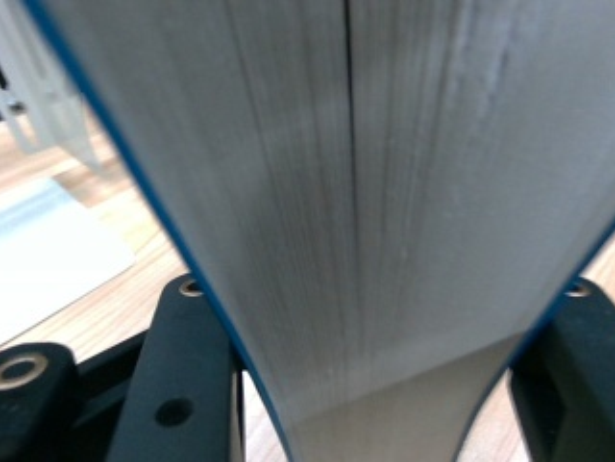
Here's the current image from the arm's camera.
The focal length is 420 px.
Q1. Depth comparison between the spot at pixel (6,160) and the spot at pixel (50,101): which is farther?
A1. Between the spot at pixel (6,160) and the spot at pixel (50,101), the more distant from the lens is the spot at pixel (6,160).

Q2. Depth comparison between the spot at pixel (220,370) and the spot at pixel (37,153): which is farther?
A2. Between the spot at pixel (220,370) and the spot at pixel (37,153), the more distant from the lens is the spot at pixel (37,153).

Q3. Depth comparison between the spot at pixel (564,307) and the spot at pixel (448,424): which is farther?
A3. Between the spot at pixel (564,307) and the spot at pixel (448,424), the more distant from the lens is the spot at pixel (448,424).

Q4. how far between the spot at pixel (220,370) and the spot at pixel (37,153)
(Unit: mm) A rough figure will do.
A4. From the spot at pixel (220,370) to the spot at pixel (37,153) it is 383 millimeters.

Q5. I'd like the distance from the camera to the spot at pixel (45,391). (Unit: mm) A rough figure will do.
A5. Measured from the camera, the spot at pixel (45,391) is 59 millimeters away.

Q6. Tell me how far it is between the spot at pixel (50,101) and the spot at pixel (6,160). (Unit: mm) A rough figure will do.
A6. From the spot at pixel (50,101) to the spot at pixel (6,160) it is 107 millimeters.

